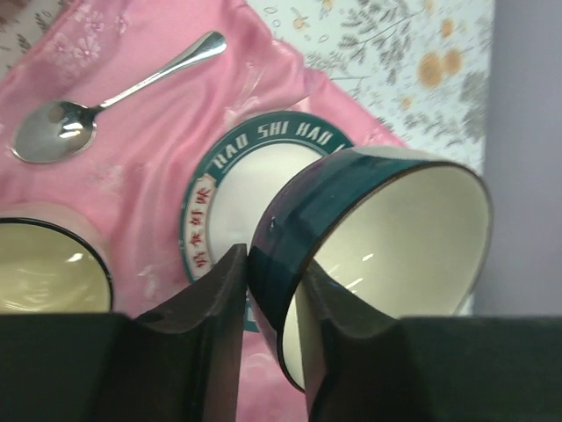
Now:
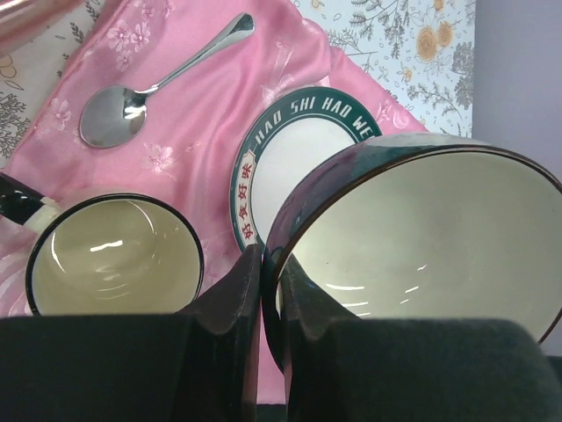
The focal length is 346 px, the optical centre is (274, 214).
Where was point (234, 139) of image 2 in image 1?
[191, 161]
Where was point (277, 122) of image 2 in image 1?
[242, 146]
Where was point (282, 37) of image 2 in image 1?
[252, 57]
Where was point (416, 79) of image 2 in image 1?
[415, 108]
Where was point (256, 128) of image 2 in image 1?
[215, 151]
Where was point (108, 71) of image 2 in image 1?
[49, 85]
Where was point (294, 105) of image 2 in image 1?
[263, 129]
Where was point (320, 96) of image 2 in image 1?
[293, 121]
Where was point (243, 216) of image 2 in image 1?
[196, 244]
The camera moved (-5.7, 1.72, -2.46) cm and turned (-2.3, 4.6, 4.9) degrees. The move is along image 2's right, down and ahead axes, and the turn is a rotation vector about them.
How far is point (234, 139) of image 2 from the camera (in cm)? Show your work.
Match in image 1: (191, 161)
Lens distortion: small
Corrected for the turn = (191, 161) rotated by (2.3, -4.6, -4.9) degrees = (155, 154)
Shift in x = 155 − 234 = -79 px
Pixels from centre = 155 − 274 = -119 px
Depth = (focal length × move right − pixels from centre × move ahead) / shift = (346 × (-5.7) − (-119) × (-2.46)) / (-79) = (-1972.2 − 292.74) / (-79) = -2264.94 / (-79) = 28.7 cm
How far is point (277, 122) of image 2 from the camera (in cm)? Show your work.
Match in image 1: (242, 146)
Lens distortion: small
Corrected for the turn = (242, 146) rotated by (2.3, -4.6, -4.9) degrees = (207, 135)
Shift in x = 207 − 277 = -70 px
Pixels from centre = 207 − 274 = -67 px
Depth = (focal length × move right − pixels from centre × move ahead) / shift = (346 × (-5.7) − (-67) × (-2.46)) / (-70) = (-1972.2 − 164.82) / (-70) = -2137.02 / (-70) = 30.5 cm
